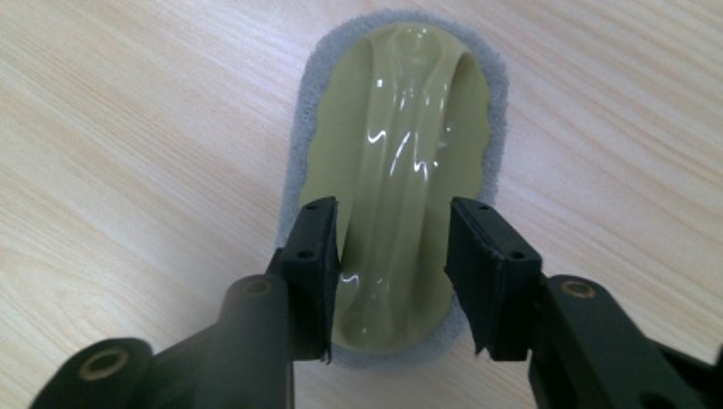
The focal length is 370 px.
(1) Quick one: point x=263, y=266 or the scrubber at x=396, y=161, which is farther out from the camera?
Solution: That would be point x=263, y=266.
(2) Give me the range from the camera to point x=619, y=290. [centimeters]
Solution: I'd estimate 15.7 centimeters.
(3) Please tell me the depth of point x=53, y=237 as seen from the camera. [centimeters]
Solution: Its depth is about 16.9 centimeters.
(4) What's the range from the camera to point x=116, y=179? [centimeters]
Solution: That's 16.7 centimeters.
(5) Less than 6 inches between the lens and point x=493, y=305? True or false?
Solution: True
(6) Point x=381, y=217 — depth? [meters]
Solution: 0.112 meters or so.
